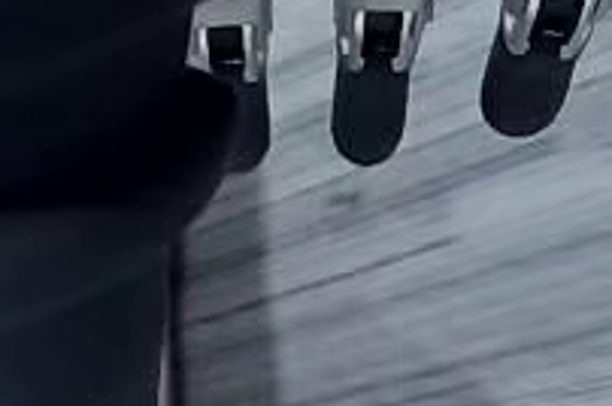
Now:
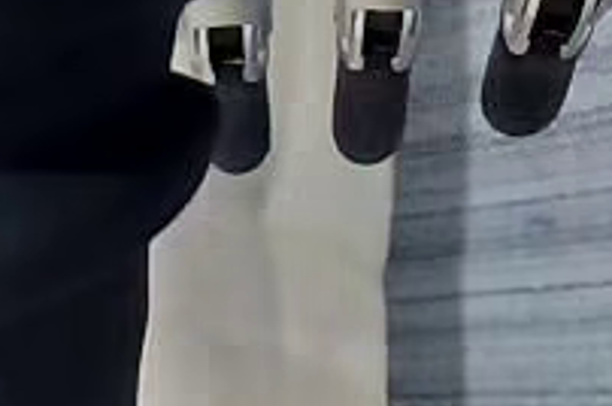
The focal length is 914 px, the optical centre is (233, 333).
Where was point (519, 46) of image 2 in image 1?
on the gripper
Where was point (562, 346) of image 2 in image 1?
[380, 332]
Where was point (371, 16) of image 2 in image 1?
on the gripper
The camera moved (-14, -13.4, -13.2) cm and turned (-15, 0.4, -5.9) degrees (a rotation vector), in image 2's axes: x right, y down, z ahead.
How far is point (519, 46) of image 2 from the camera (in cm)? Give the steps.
In image 1: it moves with the camera, so can't triangulate
Estimated depth ≈ 16.2 cm
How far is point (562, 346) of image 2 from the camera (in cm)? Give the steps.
In image 1: (380, 332)
Lens distortion: small
Without the rotation = (380, 332) rotated by (15, -0.4, 5.9) degrees = (390, 103)
Parallax in y = 103 - 346 = -243 px
Pixels from centre = 103 - 333 = -230 px
Depth = (focal length · move down - pixels from centre · move ahead) / parallax = (914 · (-13.4) - (-230) · (-13.2)) / (-243) = (-12247.6 - 3036) / (-243) = -15283.6 / (-243) = 62.9 cm
